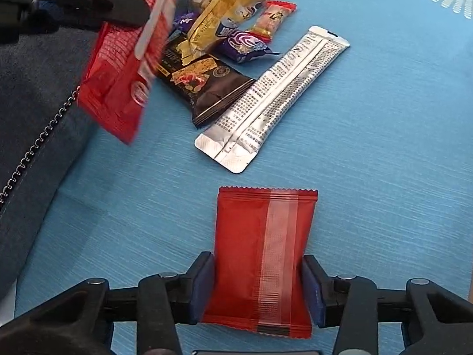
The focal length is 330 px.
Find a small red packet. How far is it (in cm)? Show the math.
Position in the image: (262, 225)
Opposite edges: (257, 332), (263, 189)
Size in the image = √((263 − 257)² + (332 − 189)²) = 143 px
Actual size ≈ 6.4 cm
Distance from the camera = focal length × actual size ÷ size in the image = 330 × 6.4 ÷ 143 = 14.8 cm
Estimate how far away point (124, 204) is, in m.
0.215
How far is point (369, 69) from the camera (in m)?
0.255
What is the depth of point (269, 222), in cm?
14.4
